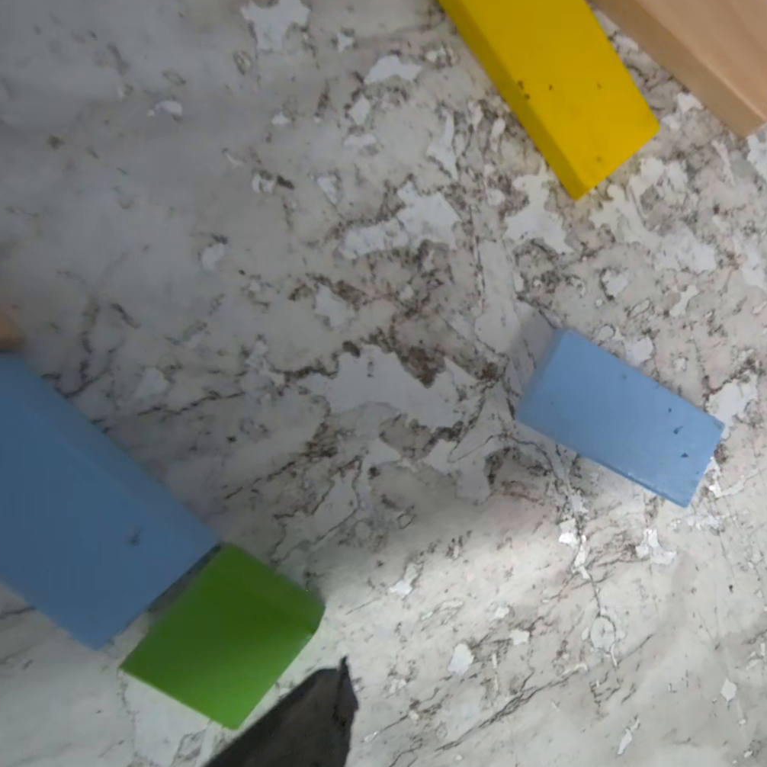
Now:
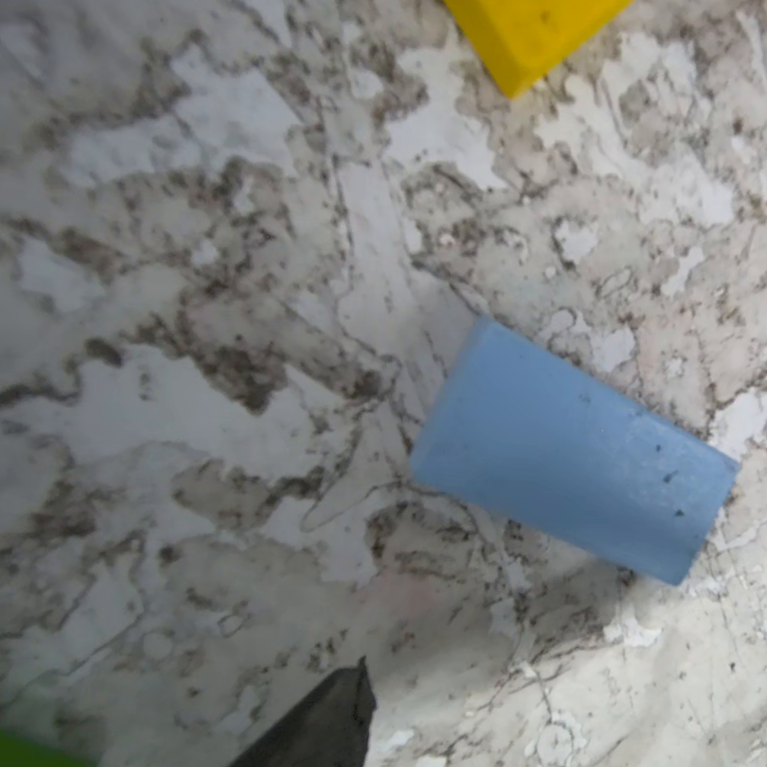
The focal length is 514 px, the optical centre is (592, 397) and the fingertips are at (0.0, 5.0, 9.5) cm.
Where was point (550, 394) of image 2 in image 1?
[602, 373]
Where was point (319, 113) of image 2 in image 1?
[469, 214]
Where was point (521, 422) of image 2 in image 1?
[585, 390]
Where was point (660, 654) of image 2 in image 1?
[676, 572]
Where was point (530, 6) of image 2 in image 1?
[590, 153]
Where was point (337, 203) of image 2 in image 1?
[477, 263]
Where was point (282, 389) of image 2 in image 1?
[442, 372]
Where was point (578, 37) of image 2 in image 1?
[616, 166]
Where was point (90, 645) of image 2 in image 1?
[327, 526]
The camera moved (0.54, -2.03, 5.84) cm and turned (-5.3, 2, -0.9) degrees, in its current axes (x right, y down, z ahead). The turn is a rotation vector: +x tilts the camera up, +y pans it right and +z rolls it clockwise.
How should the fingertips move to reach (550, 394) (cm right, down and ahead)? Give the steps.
Same point in image 1: (602, 373)
Lens distortion: small
Without the rotation = (602, 373) rotated by (5.3, -2, 0.9) degrees = (585, 325)
Shift in y = 325 - 394 = -69 px
Pixels from centre = 325 - 397 = -72 px
Depth = (focal length × move down - pixels from centre × move ahead) / shift = (514 × (-2.03) - (-72) × 5.84) / (-69) = (-1043.42 - (-420.48)) / (-69) = -622.94 / (-69) = 9.0 cm
Right of the camera = (x - centre x) × depth / focal length = (550 - 592) × 9.0 / 514 = -0.7 cm
Down from the camera = (y - centre y) × depth / focal length = (394 - 397) × 9.0 / 514 = -0.1 cm
From the fingertips = (right, down, depth) - fingertips = (-0.7, -0.1, 9.0) - (0.0, 5.0, 9.5) = (-0.7, -5.1, -0.5) cm
Between the fingers? no
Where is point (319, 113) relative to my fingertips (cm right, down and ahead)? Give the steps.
Same point in image 1: (469, 214)
Lens distortion: small
Without the rotation = (469, 214) rotated by (5.3, -2, 0.9) degrees = (448, 154)
Shift in x = 448 - 319 = 129 px
Pixels from centre = 448 - 592 = -144 px
Depth = (focal length × move right - pixels from centre × move ahead) / shift = (514 × 0.54 - (-144) × 5.84) / 129 = (277.56 - (-840.96)) / 129 = 1118.52 / 129 = 8.7 cm
Right of the camera ≈ -4.6 cm
Down from the camera ≈ -4.5 cm
From the fingertips = (right, down, depth) - fingertips = (-4.6, -4.5, 8.7) - (0.0, 5.0, 9.5) = (-4.6, -9.5, -0.8) cm
Between the fingers? no
